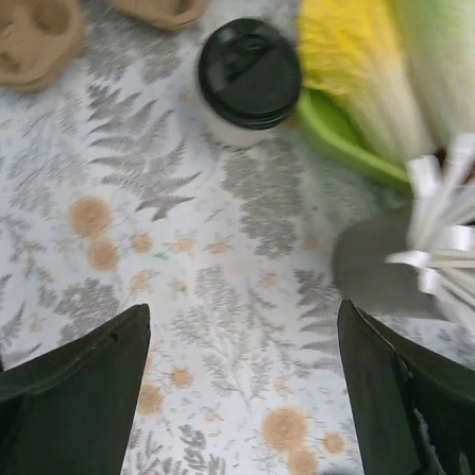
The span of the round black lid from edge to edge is 8.6cm.
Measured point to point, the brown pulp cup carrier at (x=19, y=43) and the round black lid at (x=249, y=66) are 23.7cm apart.
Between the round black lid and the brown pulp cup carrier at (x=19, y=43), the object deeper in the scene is the brown pulp cup carrier.
